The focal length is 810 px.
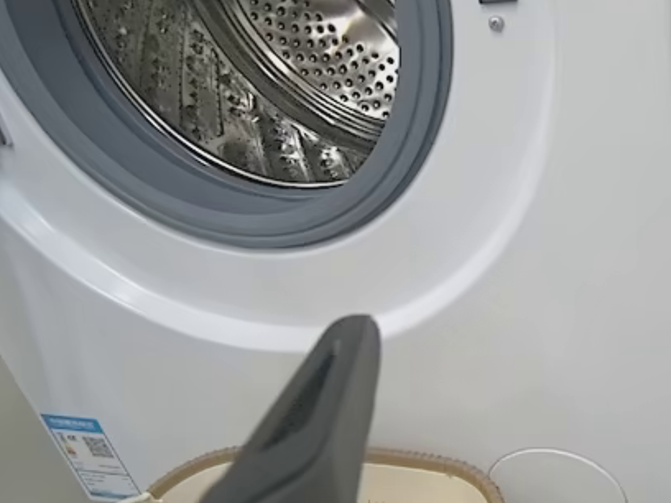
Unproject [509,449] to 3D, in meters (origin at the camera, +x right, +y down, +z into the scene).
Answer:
(0.122, 0.140, 0.567)

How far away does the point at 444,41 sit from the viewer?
44.6 centimetres

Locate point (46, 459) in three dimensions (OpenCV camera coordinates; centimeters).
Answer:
(-29.3, 21.6, 93.6)

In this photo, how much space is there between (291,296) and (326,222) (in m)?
0.075

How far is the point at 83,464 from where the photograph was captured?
80.2cm

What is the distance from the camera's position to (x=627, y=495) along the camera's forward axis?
1.770 ft

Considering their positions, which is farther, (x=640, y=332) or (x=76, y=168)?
(x=76, y=168)

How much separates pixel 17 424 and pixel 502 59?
783 millimetres

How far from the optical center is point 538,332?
1.644ft

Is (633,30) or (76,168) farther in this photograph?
(76,168)

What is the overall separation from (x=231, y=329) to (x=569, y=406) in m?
0.257

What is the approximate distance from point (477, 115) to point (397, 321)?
16.3cm

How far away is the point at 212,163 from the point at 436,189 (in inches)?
7.48

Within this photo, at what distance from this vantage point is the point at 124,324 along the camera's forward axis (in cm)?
66.7

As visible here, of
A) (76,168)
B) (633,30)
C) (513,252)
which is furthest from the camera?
(76,168)

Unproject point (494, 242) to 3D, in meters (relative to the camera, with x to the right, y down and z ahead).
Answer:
(0.097, -0.005, 0.490)

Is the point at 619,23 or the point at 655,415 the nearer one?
the point at 619,23

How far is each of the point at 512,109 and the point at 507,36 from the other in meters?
0.042

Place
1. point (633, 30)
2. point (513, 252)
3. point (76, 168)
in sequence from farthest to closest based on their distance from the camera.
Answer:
point (76, 168), point (513, 252), point (633, 30)

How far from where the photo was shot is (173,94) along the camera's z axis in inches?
24.73

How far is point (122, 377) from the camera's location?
0.706 meters

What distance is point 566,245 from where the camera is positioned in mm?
458

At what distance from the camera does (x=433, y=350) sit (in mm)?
549
